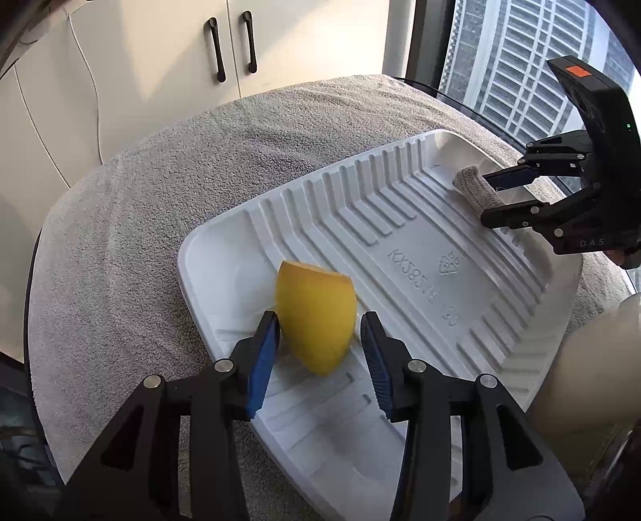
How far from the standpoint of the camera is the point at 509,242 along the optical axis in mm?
167

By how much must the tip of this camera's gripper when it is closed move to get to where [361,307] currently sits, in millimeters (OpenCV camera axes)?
(26, -5, 11)

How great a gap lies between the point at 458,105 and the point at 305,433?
1.808 ft

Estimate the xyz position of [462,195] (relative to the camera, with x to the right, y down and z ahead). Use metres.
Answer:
(0.133, -0.056, 0.195)

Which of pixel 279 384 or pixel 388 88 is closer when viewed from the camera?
pixel 279 384

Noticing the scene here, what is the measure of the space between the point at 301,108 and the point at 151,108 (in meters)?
0.269

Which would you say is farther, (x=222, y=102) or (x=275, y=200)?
(x=222, y=102)

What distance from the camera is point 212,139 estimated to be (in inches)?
9.76

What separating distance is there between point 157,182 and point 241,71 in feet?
0.974

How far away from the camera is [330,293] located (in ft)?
0.338

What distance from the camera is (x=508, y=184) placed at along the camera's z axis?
16.7 centimetres

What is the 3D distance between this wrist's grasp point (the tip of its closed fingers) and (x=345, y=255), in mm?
49

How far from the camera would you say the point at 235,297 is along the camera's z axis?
0.142 metres

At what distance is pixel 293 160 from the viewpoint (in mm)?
214

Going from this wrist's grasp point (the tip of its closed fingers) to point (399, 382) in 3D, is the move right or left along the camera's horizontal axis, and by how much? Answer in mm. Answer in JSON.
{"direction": "right", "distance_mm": 26}

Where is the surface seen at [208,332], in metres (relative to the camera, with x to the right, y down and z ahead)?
(-0.050, 0.035, 0.102)

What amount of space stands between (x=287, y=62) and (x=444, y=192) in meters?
0.409

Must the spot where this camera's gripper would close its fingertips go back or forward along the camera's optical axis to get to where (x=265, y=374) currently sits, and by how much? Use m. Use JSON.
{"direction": "back", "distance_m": 0.049}

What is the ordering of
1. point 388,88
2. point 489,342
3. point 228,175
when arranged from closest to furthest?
point 489,342
point 228,175
point 388,88

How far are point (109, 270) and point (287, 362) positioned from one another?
165 mm

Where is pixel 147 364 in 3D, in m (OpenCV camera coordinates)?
(-0.107, 0.068, 0.116)

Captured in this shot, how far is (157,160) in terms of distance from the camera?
0.234 meters

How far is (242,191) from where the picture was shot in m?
0.194

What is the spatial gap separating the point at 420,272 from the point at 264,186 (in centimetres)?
13.9

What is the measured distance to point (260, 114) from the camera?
279 mm

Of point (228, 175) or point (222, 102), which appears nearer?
point (228, 175)

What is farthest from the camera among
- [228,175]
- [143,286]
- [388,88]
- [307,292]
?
[388,88]
